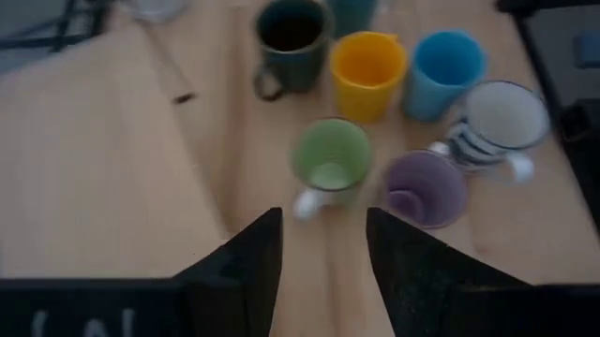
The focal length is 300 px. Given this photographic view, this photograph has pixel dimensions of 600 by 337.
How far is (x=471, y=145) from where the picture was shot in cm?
33.0

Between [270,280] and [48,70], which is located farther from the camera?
[48,70]

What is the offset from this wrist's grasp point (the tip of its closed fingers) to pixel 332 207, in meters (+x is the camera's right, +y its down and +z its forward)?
(0.030, 0.028, 0.293)

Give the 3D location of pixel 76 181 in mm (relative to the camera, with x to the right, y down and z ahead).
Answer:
(-207, 9, 276)

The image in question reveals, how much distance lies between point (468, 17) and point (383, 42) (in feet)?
0.786

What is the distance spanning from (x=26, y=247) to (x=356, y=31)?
0.497m

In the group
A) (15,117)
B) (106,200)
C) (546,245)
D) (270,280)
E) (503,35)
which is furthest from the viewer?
(503,35)

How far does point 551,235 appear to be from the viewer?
372 mm

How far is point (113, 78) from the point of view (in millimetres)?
320

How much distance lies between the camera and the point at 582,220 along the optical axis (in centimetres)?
37.6

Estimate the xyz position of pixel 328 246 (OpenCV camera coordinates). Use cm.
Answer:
(3.3, 9.5, 38.4)

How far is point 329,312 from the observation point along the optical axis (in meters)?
0.355

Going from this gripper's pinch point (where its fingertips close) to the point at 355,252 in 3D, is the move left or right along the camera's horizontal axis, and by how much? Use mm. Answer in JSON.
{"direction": "right", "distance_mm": 57}

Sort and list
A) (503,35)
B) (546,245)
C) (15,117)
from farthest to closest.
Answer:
(503,35) → (546,245) → (15,117)

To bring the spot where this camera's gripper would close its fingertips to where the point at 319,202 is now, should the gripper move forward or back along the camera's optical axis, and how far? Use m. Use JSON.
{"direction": "forward", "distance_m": 0.229}

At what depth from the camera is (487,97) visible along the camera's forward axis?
1.081ft

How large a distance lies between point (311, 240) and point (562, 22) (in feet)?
1.783

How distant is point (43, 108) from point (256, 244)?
0.358 m

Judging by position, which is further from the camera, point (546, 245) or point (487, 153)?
point (546, 245)

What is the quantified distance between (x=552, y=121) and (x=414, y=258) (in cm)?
49.4

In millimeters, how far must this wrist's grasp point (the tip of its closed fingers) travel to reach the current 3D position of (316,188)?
195

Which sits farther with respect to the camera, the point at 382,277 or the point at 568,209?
the point at 568,209

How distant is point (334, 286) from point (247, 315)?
0.328m

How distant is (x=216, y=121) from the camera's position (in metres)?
0.464

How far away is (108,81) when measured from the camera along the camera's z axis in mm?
319

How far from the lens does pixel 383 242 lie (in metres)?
0.089

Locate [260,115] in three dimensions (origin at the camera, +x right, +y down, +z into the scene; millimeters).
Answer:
(-64, -86, 462)
